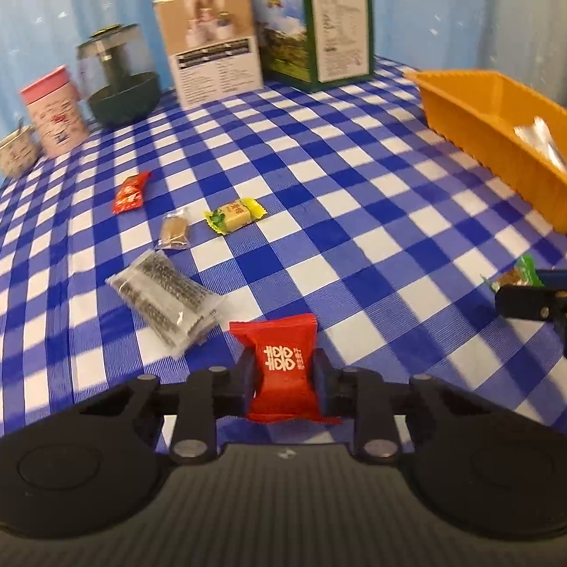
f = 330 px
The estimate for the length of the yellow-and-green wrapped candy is 45 millimeters.
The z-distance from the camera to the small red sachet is 270 millimeters.
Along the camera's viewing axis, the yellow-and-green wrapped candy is 246 millimeters out.
